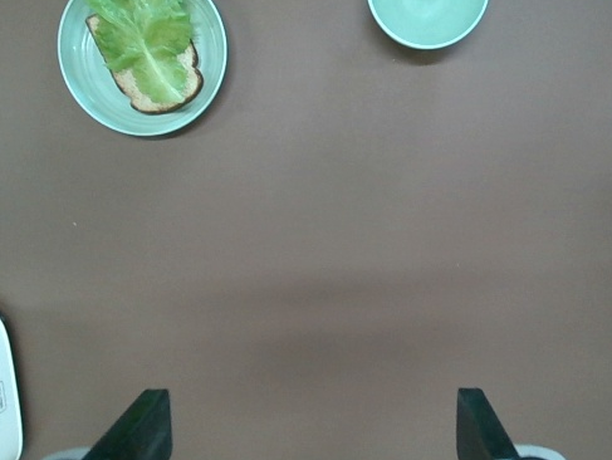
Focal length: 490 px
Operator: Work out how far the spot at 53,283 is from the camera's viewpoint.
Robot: Looks like 0.652 m.
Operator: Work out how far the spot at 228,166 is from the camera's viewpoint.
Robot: Looks like 0.610 m.
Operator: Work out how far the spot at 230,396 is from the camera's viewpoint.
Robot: Looks like 0.649 m.
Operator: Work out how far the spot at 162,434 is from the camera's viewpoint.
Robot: Looks like 0.151 m.
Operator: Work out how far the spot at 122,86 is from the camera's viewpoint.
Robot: Looks like 0.588 m.
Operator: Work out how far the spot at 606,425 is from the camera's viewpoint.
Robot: Looks like 0.608 m.
